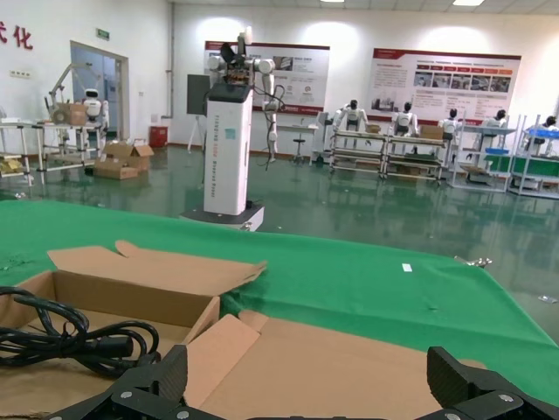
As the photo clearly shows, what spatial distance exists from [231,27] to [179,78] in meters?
1.425

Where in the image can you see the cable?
(79, 344)

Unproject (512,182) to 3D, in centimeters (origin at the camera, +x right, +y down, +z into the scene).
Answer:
(373.9, -47.9, 548.8)

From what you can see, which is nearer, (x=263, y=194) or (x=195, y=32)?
(x=263, y=194)

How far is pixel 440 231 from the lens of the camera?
350.6cm

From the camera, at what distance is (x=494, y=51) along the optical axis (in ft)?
18.999

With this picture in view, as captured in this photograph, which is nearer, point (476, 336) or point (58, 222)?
point (476, 336)

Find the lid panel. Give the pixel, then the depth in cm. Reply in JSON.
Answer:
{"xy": [349, 367], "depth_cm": 39.6}

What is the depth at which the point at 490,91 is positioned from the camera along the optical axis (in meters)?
5.922

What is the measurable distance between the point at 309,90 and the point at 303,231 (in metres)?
4.014

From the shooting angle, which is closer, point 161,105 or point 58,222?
point 58,222

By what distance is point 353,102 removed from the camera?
20.090ft

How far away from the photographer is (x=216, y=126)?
2.498 metres

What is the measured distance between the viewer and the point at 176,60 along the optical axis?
22.216 feet

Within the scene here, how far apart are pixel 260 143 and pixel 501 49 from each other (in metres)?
4.454

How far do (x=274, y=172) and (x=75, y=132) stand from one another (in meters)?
3.008

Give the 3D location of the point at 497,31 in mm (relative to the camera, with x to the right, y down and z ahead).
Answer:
(3663, -3051, 5735)

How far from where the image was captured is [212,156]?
99.97 inches

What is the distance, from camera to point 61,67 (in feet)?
16.610
